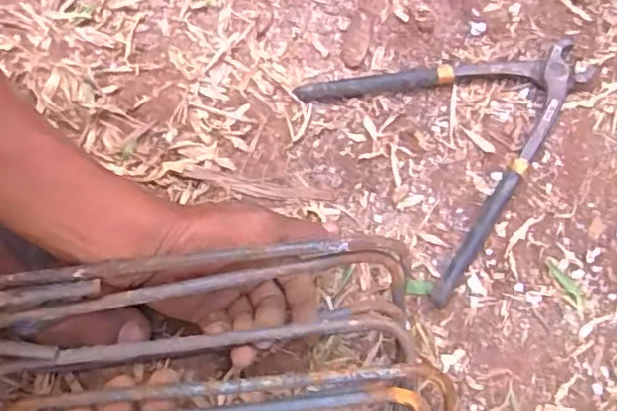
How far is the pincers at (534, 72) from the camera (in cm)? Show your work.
Opposite edges: (299, 86), (446, 305)
True size ≈ 19.9 cm
Size in the image = √((446 - 299)² + (305 - 86)²) = 264 px
Focal length ≈ 630 px
Depth = focal length × true size / size in the image = 630 × 19.9 / 264 = 47.5 cm
